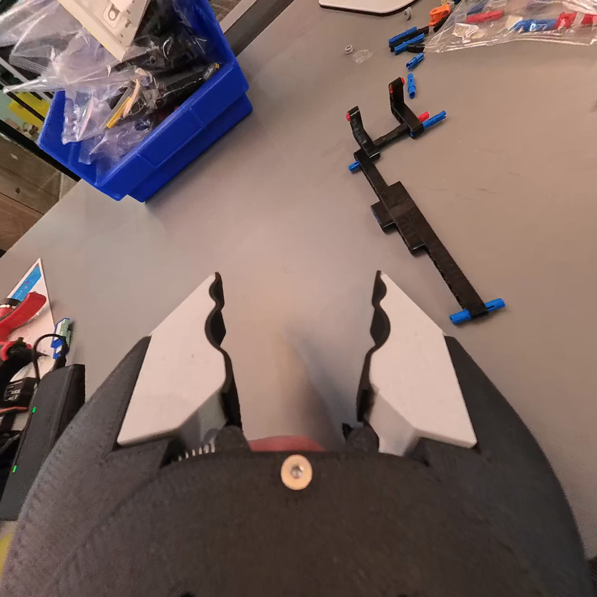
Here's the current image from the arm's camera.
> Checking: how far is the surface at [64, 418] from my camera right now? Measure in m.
0.239 m
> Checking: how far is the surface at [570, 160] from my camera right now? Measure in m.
0.136 m
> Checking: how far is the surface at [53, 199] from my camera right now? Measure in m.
2.690 m
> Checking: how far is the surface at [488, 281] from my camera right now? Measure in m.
0.132 m
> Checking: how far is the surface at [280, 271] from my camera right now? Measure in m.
0.195 m
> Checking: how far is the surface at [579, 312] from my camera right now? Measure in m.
0.112 m
